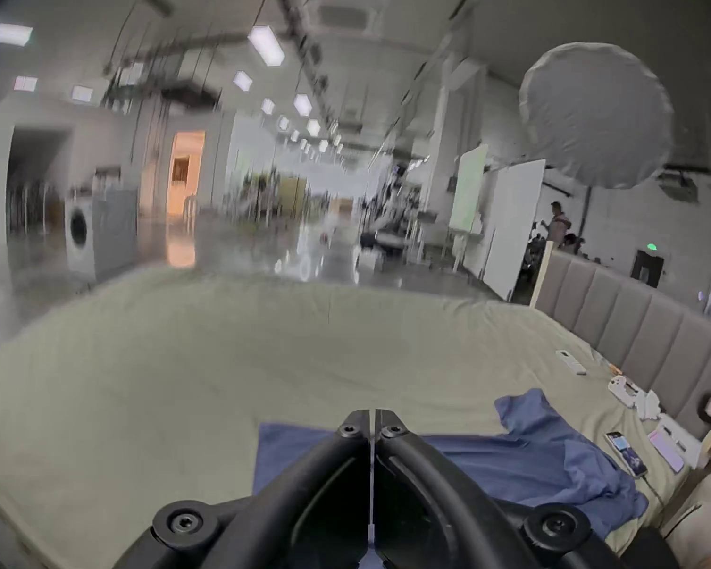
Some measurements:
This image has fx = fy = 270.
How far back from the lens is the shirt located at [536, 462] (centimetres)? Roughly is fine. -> about 33 centimetres
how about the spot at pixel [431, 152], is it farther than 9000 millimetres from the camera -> no
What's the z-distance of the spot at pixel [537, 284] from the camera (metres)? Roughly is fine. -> about 1.23 metres
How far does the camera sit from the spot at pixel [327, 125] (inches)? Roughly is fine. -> about 274 inches
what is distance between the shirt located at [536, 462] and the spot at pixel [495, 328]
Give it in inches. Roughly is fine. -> about 25 inches
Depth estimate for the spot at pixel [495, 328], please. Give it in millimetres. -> about 910 millimetres
